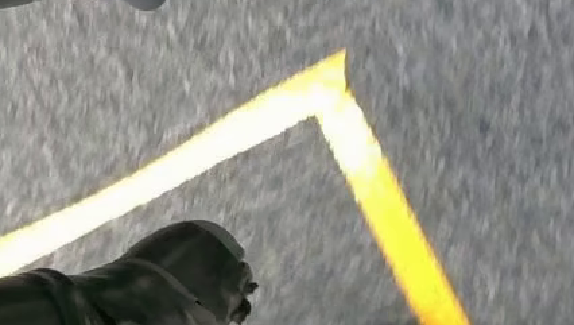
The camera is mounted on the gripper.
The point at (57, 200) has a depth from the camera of 74 centimetres.
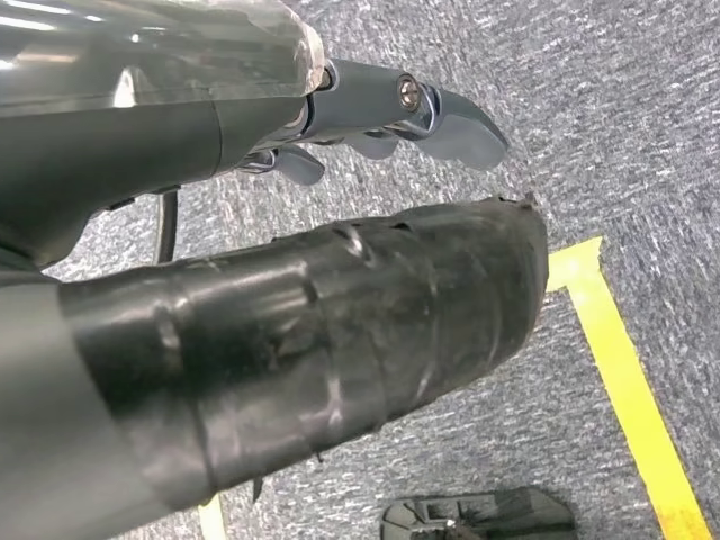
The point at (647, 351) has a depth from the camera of 57 centimetres.
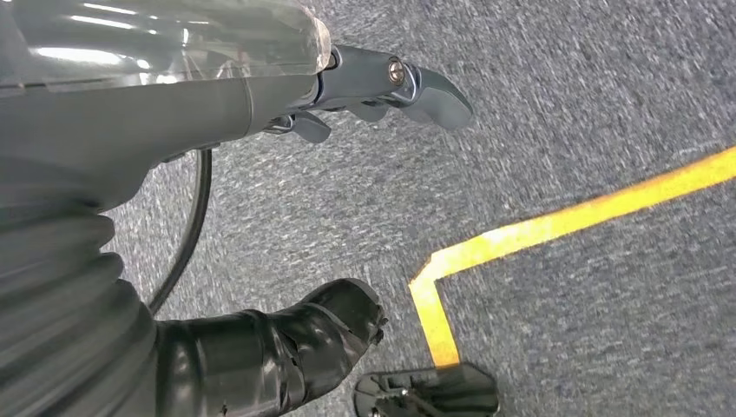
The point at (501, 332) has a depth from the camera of 61 centimetres.
